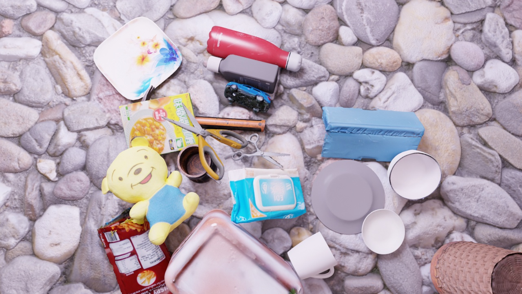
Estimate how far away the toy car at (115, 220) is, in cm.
87.8
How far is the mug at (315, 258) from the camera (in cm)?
85.4
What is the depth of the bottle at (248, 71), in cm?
92.5
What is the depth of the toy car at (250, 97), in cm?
93.1
